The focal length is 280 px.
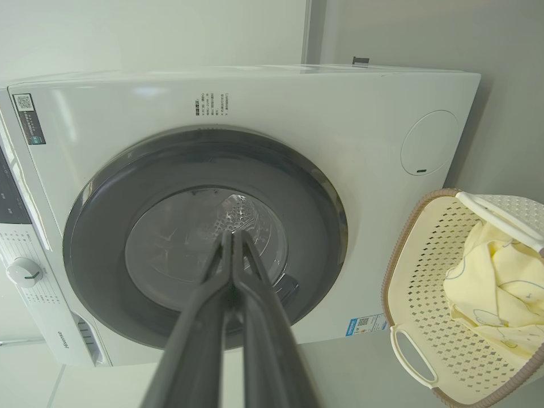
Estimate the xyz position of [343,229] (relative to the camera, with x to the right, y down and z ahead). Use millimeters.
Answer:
(117, 43, 491)

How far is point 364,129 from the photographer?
0.451 m

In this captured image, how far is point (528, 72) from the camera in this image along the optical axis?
0.429 m

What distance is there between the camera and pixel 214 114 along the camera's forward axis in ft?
1.250

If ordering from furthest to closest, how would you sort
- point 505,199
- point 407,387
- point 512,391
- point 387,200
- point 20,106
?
point 407,387, point 387,200, point 505,199, point 512,391, point 20,106

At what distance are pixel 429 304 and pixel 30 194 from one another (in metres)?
0.684

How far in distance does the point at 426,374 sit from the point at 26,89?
0.703 metres

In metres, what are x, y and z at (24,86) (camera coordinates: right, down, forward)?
(-0.302, -0.144, 0.304)

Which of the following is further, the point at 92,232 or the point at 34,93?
the point at 92,232

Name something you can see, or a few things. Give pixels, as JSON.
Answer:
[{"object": "door", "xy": [205, 238]}]

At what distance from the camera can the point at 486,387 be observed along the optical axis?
0.426 metres

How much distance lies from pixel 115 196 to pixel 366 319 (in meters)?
0.614

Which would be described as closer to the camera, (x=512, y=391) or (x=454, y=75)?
(x=512, y=391)

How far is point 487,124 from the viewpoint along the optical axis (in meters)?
0.495

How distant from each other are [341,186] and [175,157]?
0.279 metres

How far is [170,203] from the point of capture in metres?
0.442

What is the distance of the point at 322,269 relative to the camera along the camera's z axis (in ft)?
1.749

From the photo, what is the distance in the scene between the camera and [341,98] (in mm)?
418
